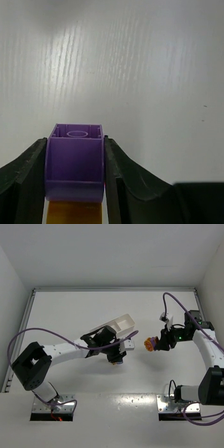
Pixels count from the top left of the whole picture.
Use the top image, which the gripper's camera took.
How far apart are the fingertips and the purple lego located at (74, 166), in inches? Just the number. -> 0.8
